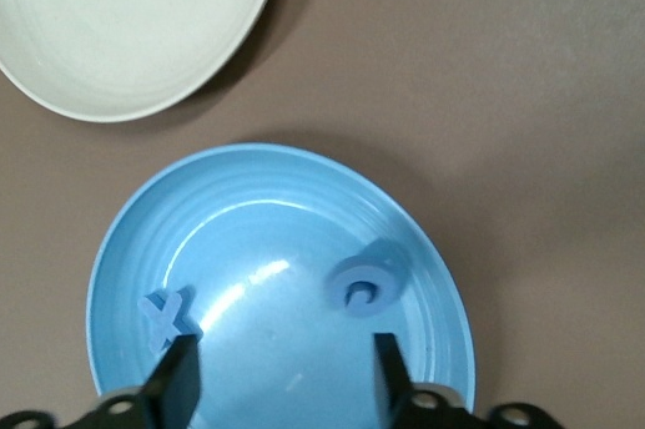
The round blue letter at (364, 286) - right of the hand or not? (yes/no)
Yes
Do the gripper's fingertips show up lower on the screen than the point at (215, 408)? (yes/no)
No
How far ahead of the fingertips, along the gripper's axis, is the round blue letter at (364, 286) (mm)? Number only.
65
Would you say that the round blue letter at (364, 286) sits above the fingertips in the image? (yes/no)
Yes
